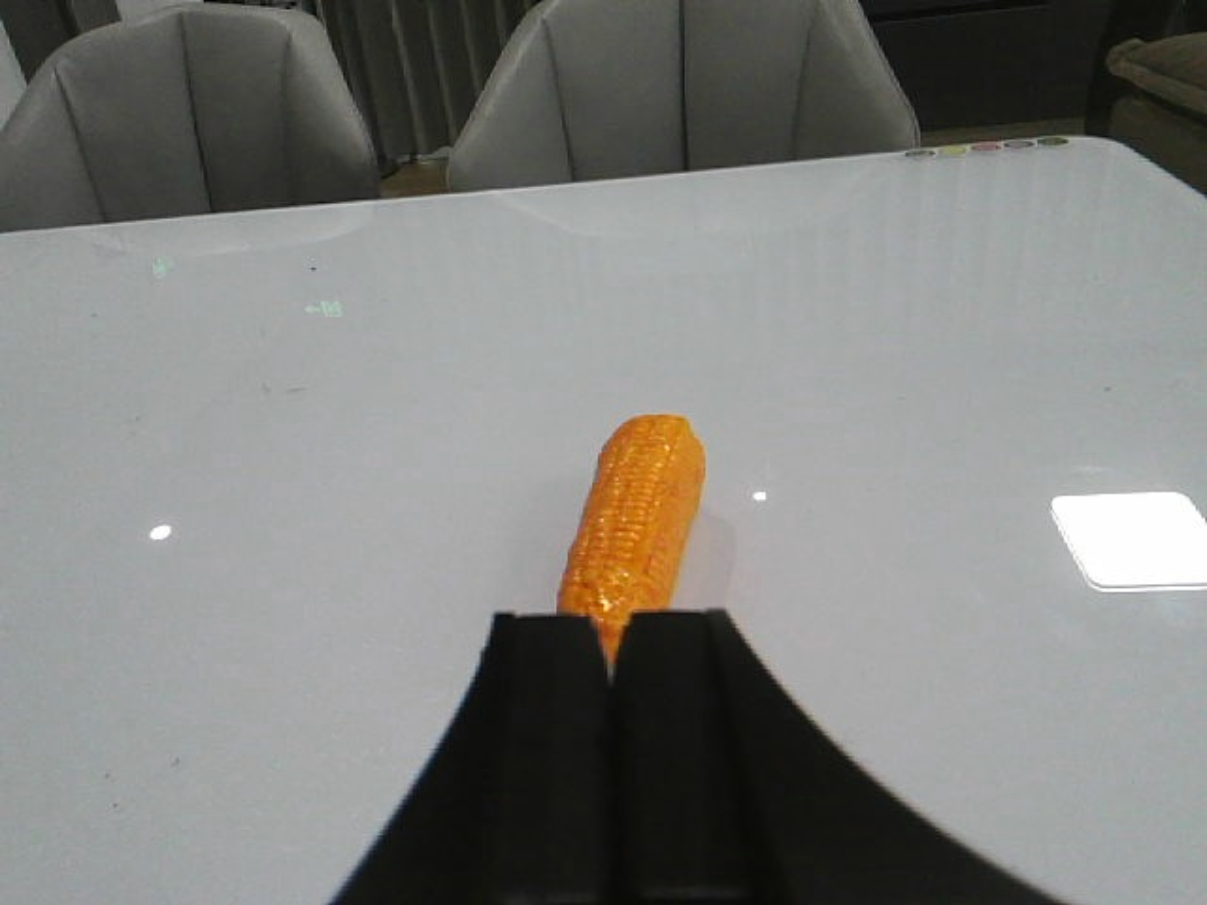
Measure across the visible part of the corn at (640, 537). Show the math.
Real size ~ 4.2 cm
Opposite edges: (581, 519), (685, 552)
Size in the image = sqrt((685 - 581)**2 + (552 - 519)**2) = 109 px
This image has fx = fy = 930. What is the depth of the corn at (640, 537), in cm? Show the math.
Depth = focal length * real size / size in the image = 930 * 4.2 / 109 = 35.8 cm
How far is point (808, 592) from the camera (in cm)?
36.4
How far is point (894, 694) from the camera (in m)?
0.317
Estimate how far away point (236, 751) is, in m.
0.326
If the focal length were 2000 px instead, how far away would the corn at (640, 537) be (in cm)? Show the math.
Depth = focal length * real size / size in the image = 2000 * 4.2 / 109 = 77.1 cm
